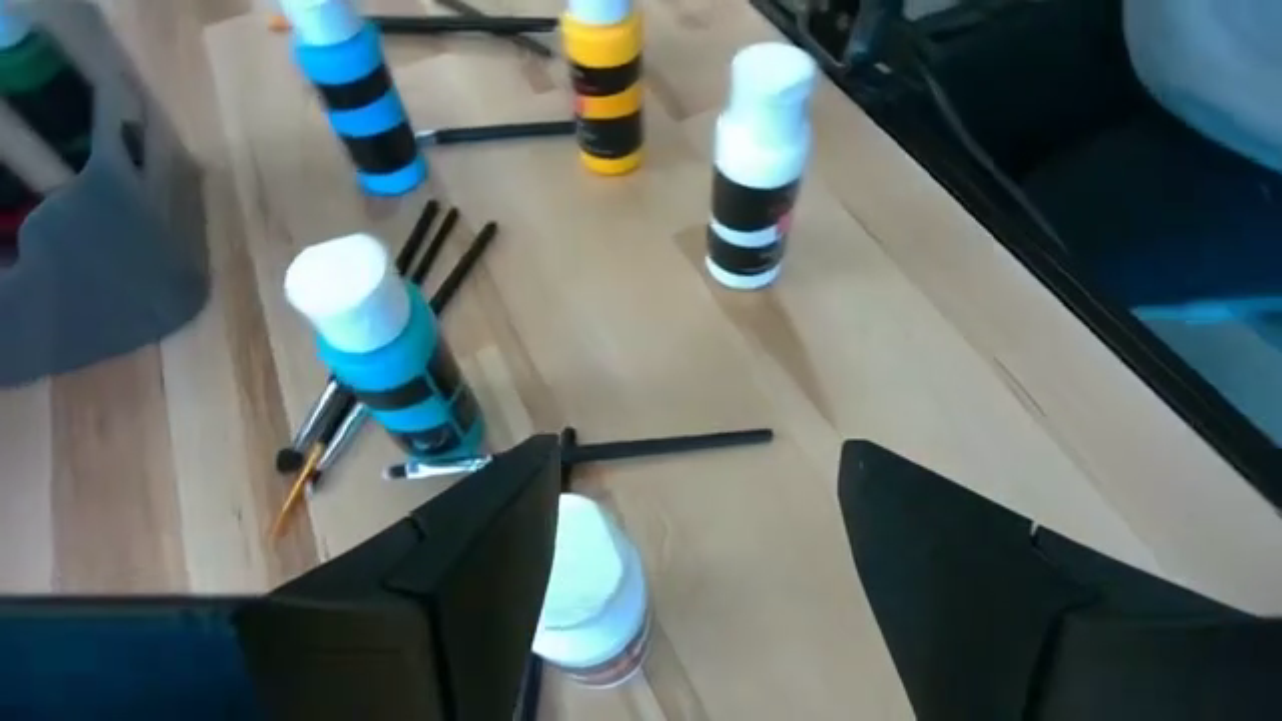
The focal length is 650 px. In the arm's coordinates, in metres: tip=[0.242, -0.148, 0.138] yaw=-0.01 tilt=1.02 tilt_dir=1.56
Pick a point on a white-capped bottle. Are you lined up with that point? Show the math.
White-capped bottle: pixel (585, 603)
Spot straight below the gripper: (683, 665)
Offset right in the image: about -0.022 m
Offset up in the image: about -0.012 m (as if seen from straight overhead; perspective puts the point's pixel above the landing spot)
Image right, in the arm's axes = (cos(yaw), sin(yaw)) = (cos(-0.01), sin(-0.01)) = (1.000, -0.010)
Image up, in the arm's axes = (-sin(yaw), cos(yaw)) = (0.010, 1.000)
Move = offset right * image right + offset up * image up = -0.022 * (1.000, -0.010) + (-0.012) * (0.010, 1.000) = (-0.022, -0.012) m
New position = tip + move = (0.242, -0.148) + (-0.022, -0.012) = (0.220, -0.160) m
Length of the move = sqrt((-0.022)^2 + (-0.012)^2) = 0.025 m
Lined up (within 0.02 m)? 0.025 >= 0.02, so no
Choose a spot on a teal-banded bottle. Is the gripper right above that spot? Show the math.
Teal-banded bottle: pixel (383, 341)
Spot straight below the gripper: (683, 665)
Offset right in the image: about -0.084 m
Offset up in the image: about 0.065 m
Image right, in the arm's axes = (cos(yaw), sin(yaw)) = (cos(-0.01), sin(-0.01)) = (1.000, -0.010)
Image up, in the arm's axes = (-sin(yaw), cos(yaw)) = (0.010, 1.000)
Move = offset right * image right + offset up * image up = -0.084 * (1.000, -0.010) + 0.065 * (0.010, 1.000) = (-0.083, 0.066) m
New position = tip + move = (0.242, -0.148) + (-0.083, 0.066) = (0.159, -0.082) m
Length of the move = sqrt((-0.083)^2 + 0.066^2) = 0.106 m
Lined up (within 0.02 m)? 0.106 >= 0.02, so no
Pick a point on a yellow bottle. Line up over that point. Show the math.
Yellow bottle: pixel (603, 87)
Spot straight below the gripper: (683, 665)
Offset right in the image: about -0.027 m
Offset up in the image: about 0.214 m
Image right, in the arm's axes = (cos(yaw), sin(yaw)) = (cos(-0.01), sin(-0.01)) = (1.000, -0.010)
Image up, in the arm's axes = (-sin(yaw), cos(yaw)) = (0.010, 1.000)
Move = offset right * image right + offset up * image up = -0.027 * (1.000, -0.010) + 0.214 * (0.010, 1.000) = (-0.025, 0.214) m
New position = tip + move = (0.242, -0.148) + (-0.025, 0.214) = (0.217, 0.066) m
Length of the move = sqrt((-0.025)^2 + 0.214^2) = 0.215 m
Lined up to begin with (within 0.02 m)? 0.215 >= 0.02, so no
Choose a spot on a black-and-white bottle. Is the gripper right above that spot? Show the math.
Black-and-white bottle: pixel (756, 169)
Spot straight below the gripper: (683, 665)
Offset right in the image: about 0.029 m
Offset up in the image: about 0.141 m
Image right, in the arm's axes = (cos(yaw), sin(yaw)) = (cos(-0.01), sin(-0.01)) = (1.000, -0.010)
Image up, in the arm's axes = (-sin(yaw), cos(yaw)) = (0.010, 1.000)
Move = offset right * image right + offset up * image up = 0.029 * (1.000, -0.010) + 0.141 * (0.010, 1.000) = (0.030, 0.141) m
New position = tip + move = (0.242, -0.148) + (0.030, 0.141) = (0.272, -0.007) m
Length of the move = sqrt(0.030^2 + 0.141^2) = 0.144 m
Lined up (within 0.02 m)? 0.144 >= 0.02, so no
